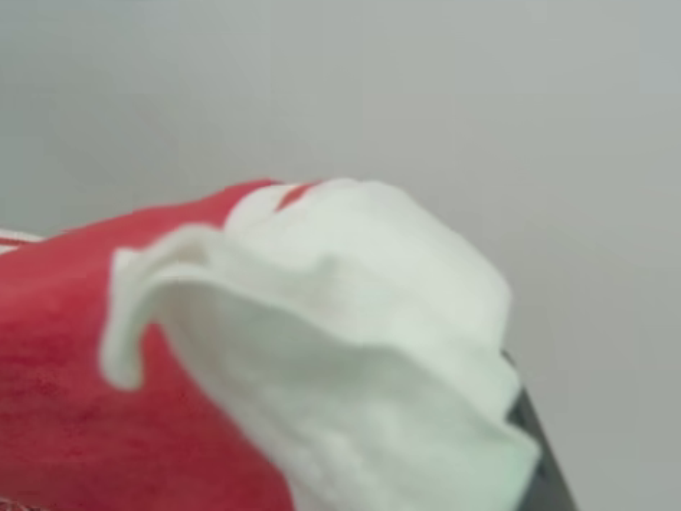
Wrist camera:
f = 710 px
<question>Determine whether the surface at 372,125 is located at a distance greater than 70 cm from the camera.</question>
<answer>no</answer>
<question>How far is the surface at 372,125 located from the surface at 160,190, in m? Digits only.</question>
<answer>0.156</answer>
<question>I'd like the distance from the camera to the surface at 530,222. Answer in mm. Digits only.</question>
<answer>406</answer>
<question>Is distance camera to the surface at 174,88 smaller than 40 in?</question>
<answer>yes</answer>
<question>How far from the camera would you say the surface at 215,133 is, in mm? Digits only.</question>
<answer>470</answer>
